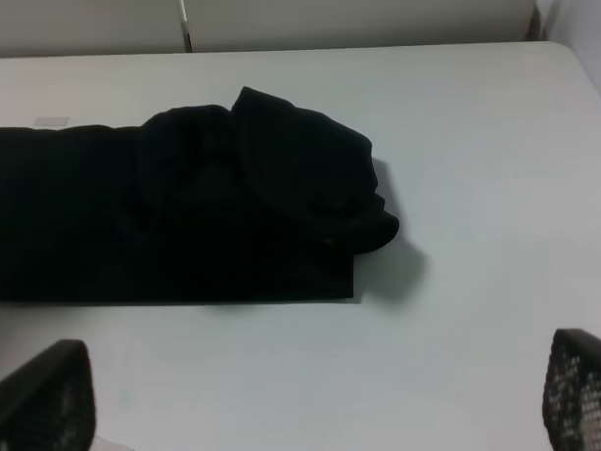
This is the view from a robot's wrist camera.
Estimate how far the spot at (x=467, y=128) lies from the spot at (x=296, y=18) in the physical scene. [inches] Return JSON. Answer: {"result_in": 9}
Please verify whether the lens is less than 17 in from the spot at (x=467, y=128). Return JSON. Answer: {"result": false}
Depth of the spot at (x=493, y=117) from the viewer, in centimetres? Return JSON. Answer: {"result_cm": 59}
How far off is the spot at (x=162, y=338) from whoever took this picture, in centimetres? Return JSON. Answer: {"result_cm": 43}
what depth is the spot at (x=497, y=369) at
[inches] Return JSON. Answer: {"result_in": 16}
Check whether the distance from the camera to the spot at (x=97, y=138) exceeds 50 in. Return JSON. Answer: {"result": false}
